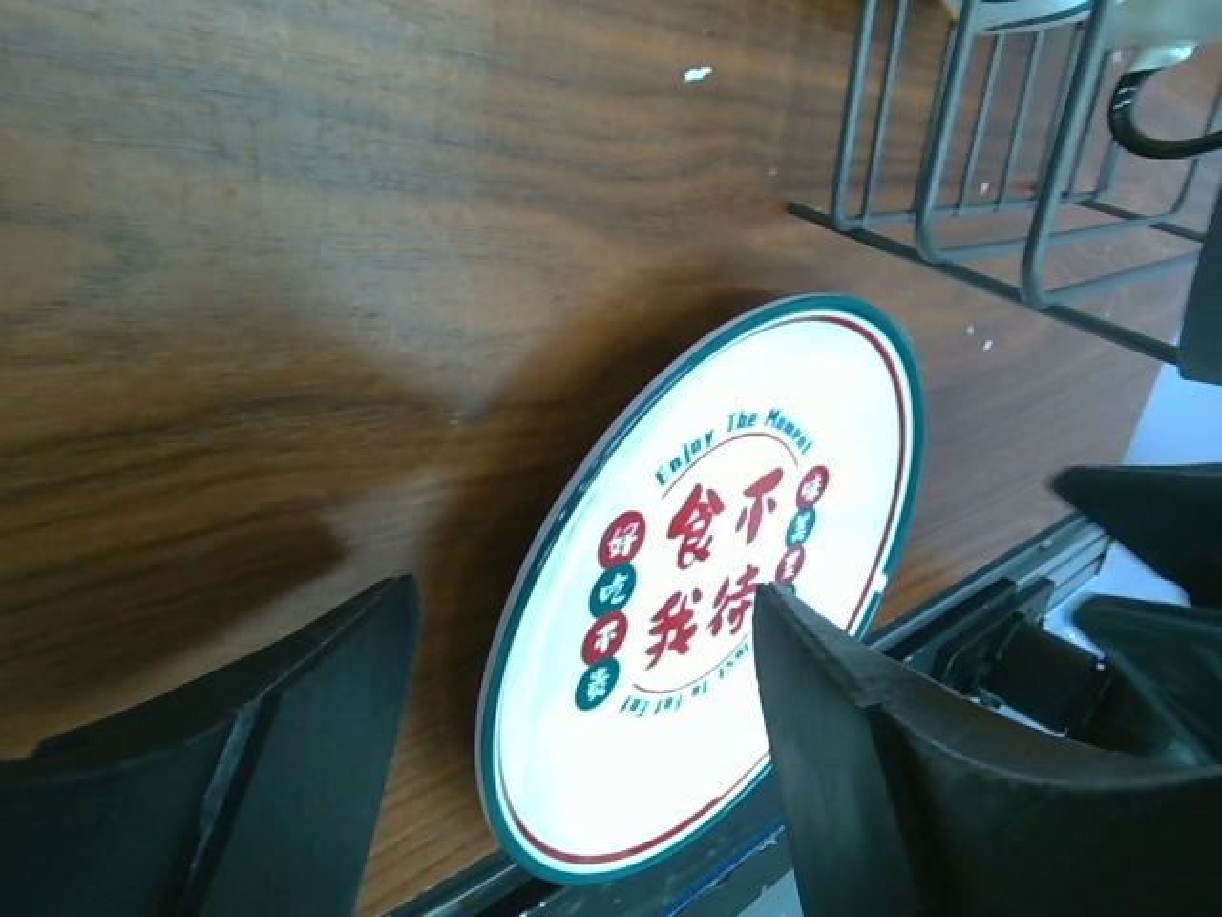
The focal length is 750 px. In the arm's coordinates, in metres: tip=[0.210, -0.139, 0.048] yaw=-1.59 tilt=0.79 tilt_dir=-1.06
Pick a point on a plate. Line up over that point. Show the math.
Plate: at (766, 459)
Where the gripper would land: (526, 546)
Gap right in the image ≈ 0.107 m
Gap up in the image ≈ -0.021 m (measured parallel to the ground, though from here the point appears above the landing spot)
Image right, in the arm's axes = (cos(yaw), sin(yaw)) = (cos(-1.59), sin(-1.59)) = (-0.019, -1.000)
Image up, in the arm's axes = (-sin(yaw), cos(yaw)) = (1.000, -0.019)
Move = gap right · image right + gap up · image up = 0.107 · (-0.019, -1.000) + (-0.021) · (1.000, -0.019) = (-0.023, -0.107) m
Target = tip + move = (0.210, -0.139) + (-0.023, -0.107) = (0.187, -0.246) m
Length of the move = √((-0.023)² + (-0.107)²) = 0.109 m
Lined up before the move (within 0.02 m)? 0.109 ≥ 0.02, so no
